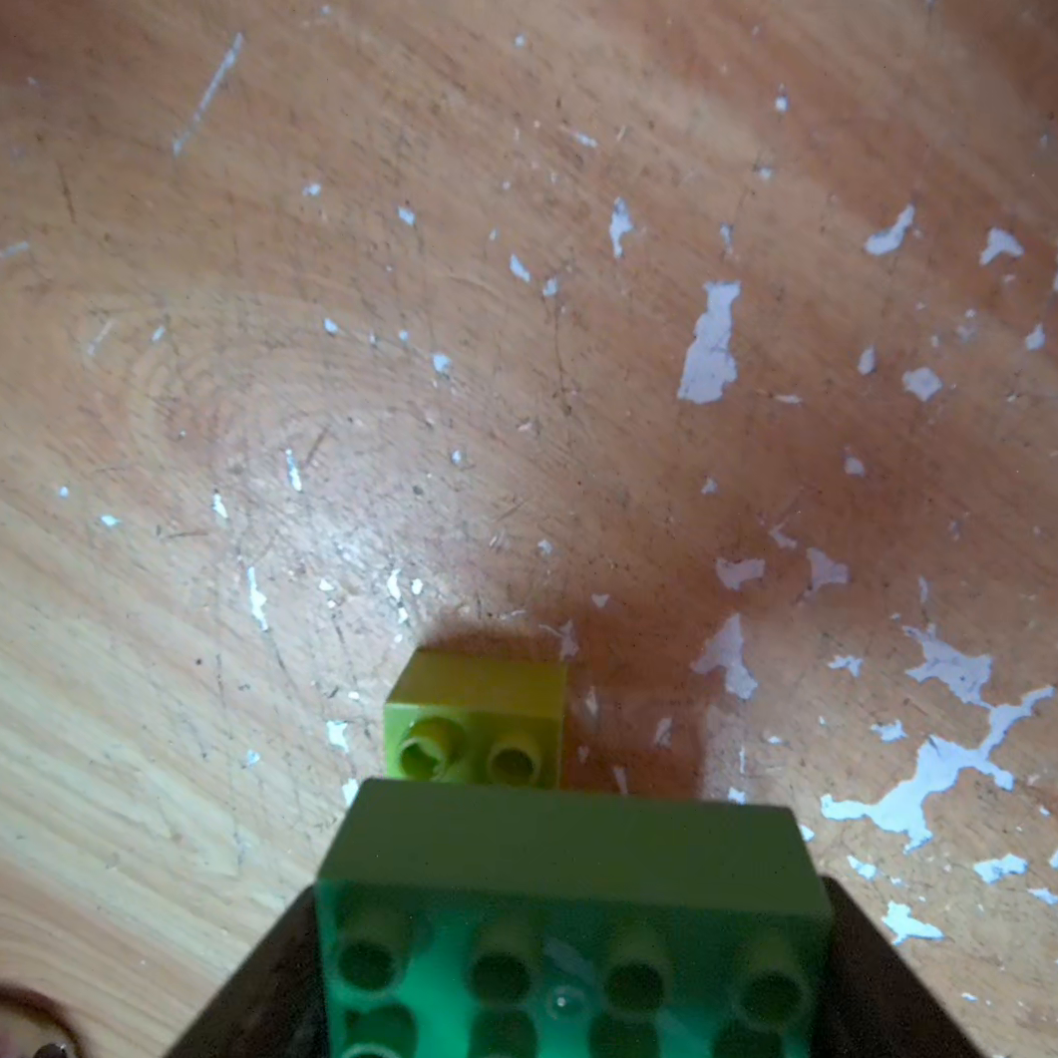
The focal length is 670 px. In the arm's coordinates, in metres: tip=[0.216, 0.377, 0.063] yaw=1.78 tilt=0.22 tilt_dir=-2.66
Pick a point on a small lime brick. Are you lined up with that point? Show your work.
Small lime brick: pixel (475, 718)
Spot straight below the gripper: (578, 920)
Gap right in the picture ≈ -0.021 m
Gap up in the picture ≈ 0.014 m
Picture right, in the arm's axes = (cos(yaw), sin(yaw)) = (cos(1.78), sin(1.78)) = (-0.208, 0.978)
Picture up, in the arm's axes = (-sin(yaw), cos(yaw)) = (-0.978, -0.208)
Move = gap right * picture right + gap up * picture up = -0.021 * (-0.208, 0.978) + 0.014 * (-0.978, -0.208) = (-0.009, -0.023) m
Target = tip + move = (0.216, 0.377) + (-0.009, -0.023) = (0.207, 0.354) m
Length of the move = sqrt((-0.009)^2 + (-0.023)^2) = 0.025 m
Lined up (within 0.02 m)? 0.025 >= 0.02, so no
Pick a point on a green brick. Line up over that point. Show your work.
Green brick: pixel (567, 873)
Spot straight below the gripper: (578, 920)
Gap right in the picture ≈ -0.001 m
Gap up in the picture ≈ 0.016 m
Picture right, in the arm's axes = (cos(yaw), sin(yaw)) = (cos(1.78), sin(1.78)) = (-0.208, 0.978)
Picture up, in the arm's axes = (-sin(yaw), cos(yaw)) = (-0.978, -0.208)
Move = gap right * picture right + gap up * picture up = -0.001 * (-0.208, 0.978) + 0.016 * (-0.978, -0.208) = (-0.015, -0.004) m
Target = tip + move = (0.216, 0.377) + (-0.015, -0.004) = (0.201, 0.373) m
Length of the move = sqrt((-0.015)^2 + (-0.004)^2) = 0.016 m
Lined up already (within 0.02 m)? 0.016 < 0.02, so yes
